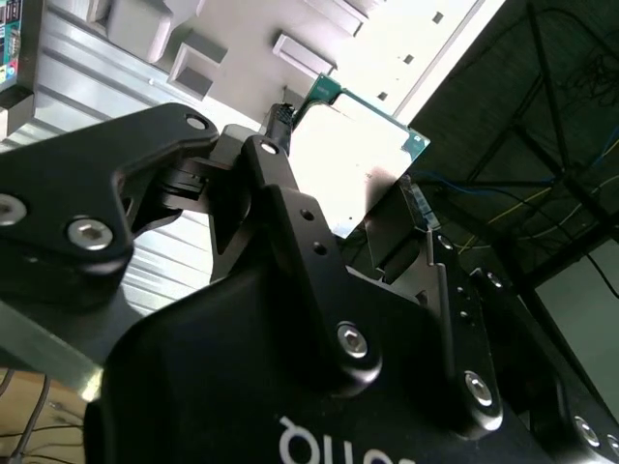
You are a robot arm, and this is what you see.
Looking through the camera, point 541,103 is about 118.2 centimetres away.
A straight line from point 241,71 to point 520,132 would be 110.9 centimetres long.
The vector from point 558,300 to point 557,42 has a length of 76.4 centimetres.
